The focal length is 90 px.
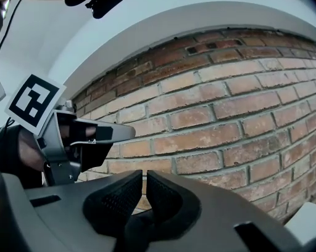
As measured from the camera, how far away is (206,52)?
25.4cm

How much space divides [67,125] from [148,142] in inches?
8.18

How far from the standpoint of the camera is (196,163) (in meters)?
0.223

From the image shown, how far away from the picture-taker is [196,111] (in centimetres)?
24.3

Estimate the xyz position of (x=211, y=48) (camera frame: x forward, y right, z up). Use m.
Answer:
(0.249, 0.192, 0.259)

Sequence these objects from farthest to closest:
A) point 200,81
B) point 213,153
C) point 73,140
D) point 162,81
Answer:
1. point 162,81
2. point 200,81
3. point 213,153
4. point 73,140

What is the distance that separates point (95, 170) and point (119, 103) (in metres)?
0.303

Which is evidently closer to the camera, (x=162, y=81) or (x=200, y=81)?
(x=200, y=81)

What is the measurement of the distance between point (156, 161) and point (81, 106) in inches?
20.52

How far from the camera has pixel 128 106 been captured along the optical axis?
1.028ft

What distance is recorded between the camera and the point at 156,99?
0.282m

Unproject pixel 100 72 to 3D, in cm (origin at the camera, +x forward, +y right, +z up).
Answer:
(33.7, -25.1, 24.1)

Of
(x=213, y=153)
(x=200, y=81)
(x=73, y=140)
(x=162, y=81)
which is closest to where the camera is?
(x=73, y=140)

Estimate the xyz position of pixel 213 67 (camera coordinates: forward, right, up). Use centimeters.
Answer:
(24.3, 17.3, 17.6)

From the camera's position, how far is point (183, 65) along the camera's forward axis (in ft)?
0.896

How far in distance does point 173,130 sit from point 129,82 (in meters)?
0.247

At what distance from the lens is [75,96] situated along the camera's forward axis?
476 mm

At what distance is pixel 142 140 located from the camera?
0.276 metres

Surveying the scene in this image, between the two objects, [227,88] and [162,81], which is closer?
[227,88]

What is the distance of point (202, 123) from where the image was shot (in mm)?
234

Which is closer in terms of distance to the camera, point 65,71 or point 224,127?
point 224,127

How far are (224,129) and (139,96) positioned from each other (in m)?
0.270

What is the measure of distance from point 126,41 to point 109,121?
0.299 metres
